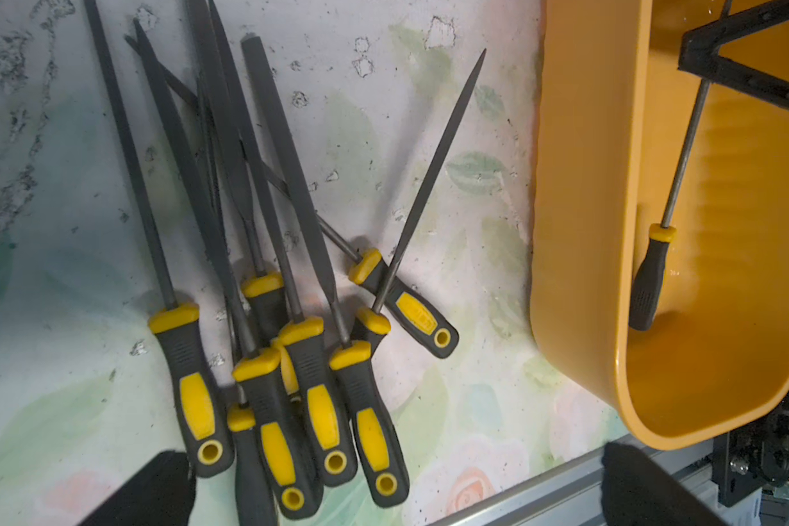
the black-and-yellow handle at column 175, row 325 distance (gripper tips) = 0.10 metres
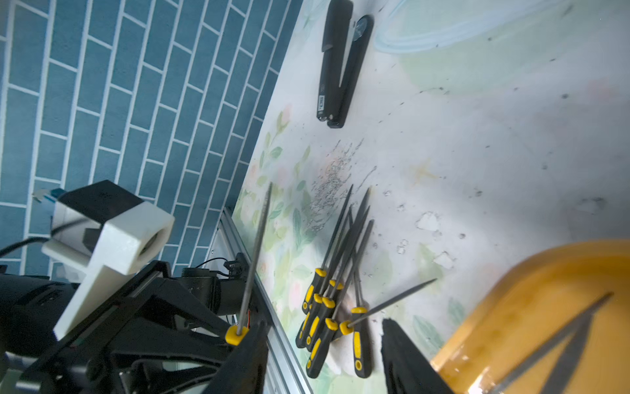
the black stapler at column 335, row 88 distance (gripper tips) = 0.30 metres
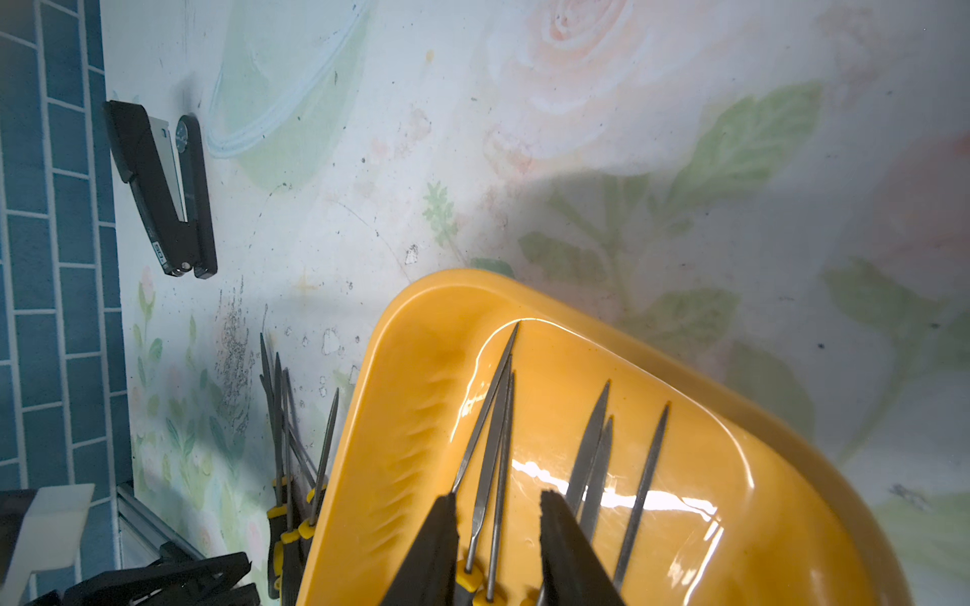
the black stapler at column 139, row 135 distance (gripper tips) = 0.43 metres
